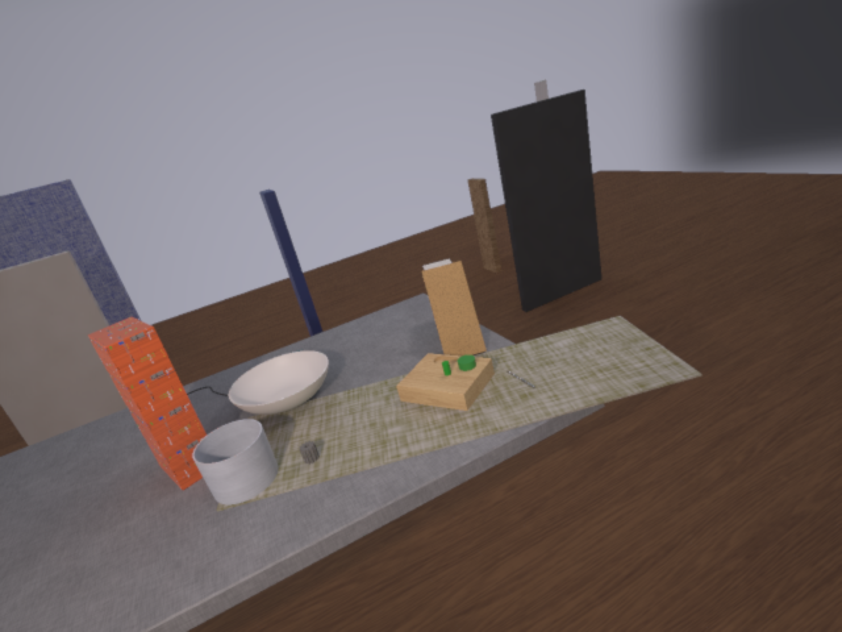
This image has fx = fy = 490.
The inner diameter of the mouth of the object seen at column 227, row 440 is 8.4cm.
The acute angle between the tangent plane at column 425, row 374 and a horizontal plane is 0°.
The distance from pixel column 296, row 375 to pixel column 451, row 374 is 30.9cm.
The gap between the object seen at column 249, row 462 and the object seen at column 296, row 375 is 6.7cm.
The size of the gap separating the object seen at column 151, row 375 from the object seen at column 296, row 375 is 6.6cm.
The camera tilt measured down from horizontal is 23°.
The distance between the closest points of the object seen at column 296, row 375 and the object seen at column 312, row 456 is 10.2cm.
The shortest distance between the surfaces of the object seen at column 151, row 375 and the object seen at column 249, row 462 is 2.7cm.
